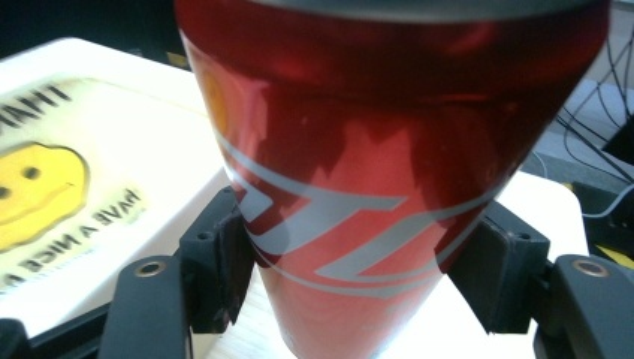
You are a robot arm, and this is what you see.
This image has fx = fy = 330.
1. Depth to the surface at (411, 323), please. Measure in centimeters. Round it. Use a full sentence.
The surface at (411, 323) is at a depth of 25 centimeters.
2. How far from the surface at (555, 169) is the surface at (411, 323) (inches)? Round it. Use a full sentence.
The 3D distance between the surface at (411, 323) and the surface at (555, 169) comes to 58 inches.
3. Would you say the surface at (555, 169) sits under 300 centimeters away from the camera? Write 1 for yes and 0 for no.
1
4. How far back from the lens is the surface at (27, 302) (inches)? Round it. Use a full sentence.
The surface at (27, 302) appears at a camera distance of 9 inches.
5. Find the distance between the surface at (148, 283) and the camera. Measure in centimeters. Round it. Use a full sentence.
The camera sees the surface at (148, 283) at a depth of 6 centimeters.
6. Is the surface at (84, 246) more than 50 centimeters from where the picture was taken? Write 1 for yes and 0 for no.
0
